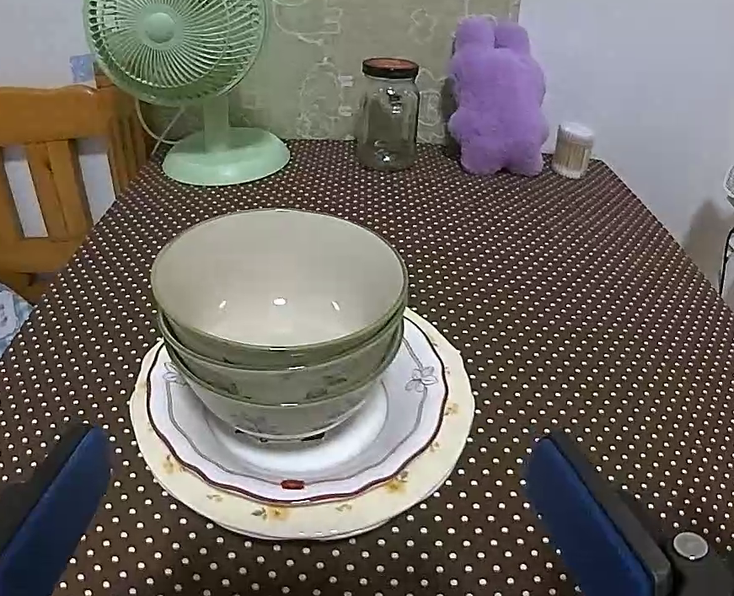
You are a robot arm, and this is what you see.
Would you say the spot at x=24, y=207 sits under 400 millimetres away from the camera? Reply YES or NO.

NO

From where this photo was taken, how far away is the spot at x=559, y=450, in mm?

Maybe 98 millimetres.

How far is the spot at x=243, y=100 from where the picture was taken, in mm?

Its depth is about 711 millimetres.

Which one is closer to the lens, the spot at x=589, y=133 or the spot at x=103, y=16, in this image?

The spot at x=103, y=16 is nearer the lens.

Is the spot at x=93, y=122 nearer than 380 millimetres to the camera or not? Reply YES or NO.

NO

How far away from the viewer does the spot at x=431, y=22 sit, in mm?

Estimated at 653 millimetres.

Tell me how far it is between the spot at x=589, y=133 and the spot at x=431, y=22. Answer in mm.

roughly 271 millimetres

